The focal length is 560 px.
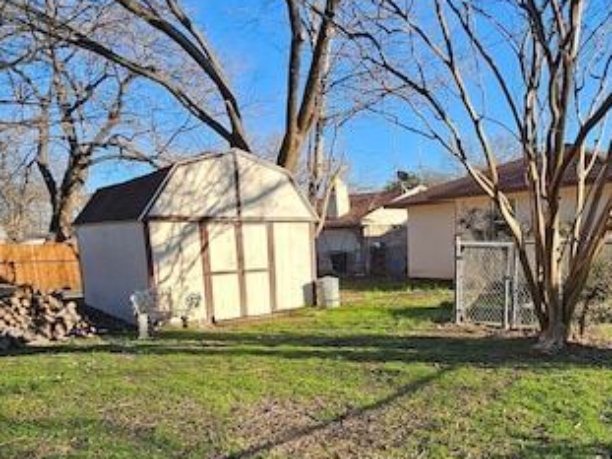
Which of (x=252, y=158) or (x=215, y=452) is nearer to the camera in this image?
(x=215, y=452)

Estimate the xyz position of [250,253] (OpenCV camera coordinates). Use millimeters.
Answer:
(-1065, 580, 12244)

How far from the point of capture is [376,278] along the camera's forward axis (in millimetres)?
20189

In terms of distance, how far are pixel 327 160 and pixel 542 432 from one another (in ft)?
64.9

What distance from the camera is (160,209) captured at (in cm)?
1119

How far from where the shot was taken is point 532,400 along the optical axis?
4745 mm

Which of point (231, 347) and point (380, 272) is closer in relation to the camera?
point (231, 347)

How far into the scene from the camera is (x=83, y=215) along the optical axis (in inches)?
597

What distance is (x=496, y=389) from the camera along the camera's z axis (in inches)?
206

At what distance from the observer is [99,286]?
14.2m

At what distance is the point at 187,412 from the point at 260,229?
7.28 metres

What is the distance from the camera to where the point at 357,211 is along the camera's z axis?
30.7m

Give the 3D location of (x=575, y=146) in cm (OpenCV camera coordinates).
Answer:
(336, -103, 667)

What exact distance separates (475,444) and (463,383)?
1701 millimetres

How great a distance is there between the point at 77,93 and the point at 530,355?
47.8 feet

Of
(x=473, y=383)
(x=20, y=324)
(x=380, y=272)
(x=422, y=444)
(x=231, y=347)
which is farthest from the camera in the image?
(x=380, y=272)

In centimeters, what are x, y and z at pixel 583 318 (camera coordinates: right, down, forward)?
(383, 120, 705)

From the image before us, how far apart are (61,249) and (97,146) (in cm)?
362

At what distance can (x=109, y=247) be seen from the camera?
13.2m

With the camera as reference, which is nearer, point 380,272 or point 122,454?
point 122,454

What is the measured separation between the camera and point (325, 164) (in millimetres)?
23161

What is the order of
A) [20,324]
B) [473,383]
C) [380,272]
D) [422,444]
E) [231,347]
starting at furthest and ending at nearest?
[380,272], [20,324], [231,347], [473,383], [422,444]

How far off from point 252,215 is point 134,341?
3.67 meters
